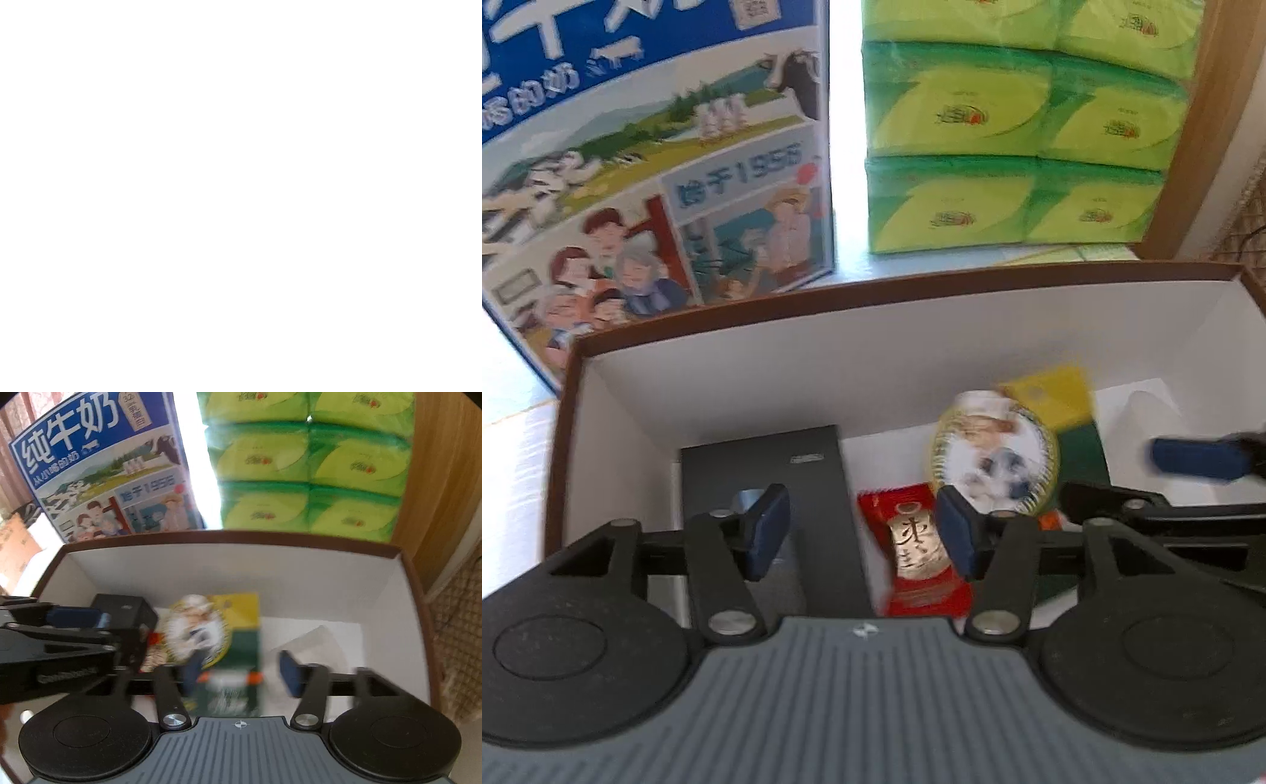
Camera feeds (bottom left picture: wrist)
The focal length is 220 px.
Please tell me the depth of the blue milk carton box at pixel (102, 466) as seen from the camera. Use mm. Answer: 202 mm
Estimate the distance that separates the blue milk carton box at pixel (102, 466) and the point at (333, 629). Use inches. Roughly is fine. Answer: 13 in
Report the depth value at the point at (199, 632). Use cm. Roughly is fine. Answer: 17 cm
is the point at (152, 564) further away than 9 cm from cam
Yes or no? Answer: yes
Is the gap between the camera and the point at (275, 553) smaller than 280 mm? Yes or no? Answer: yes
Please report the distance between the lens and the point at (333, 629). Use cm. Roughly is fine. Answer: 23 cm
